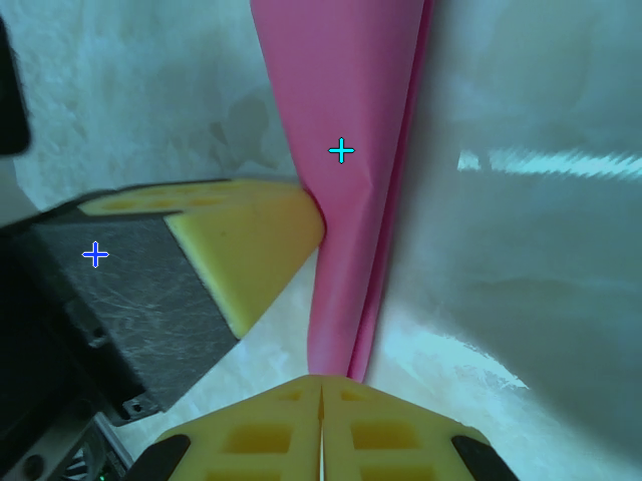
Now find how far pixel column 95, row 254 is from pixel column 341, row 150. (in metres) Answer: 0.061 metres.
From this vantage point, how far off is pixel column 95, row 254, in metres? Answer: 0.088 metres.
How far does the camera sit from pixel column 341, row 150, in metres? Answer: 0.094 metres.
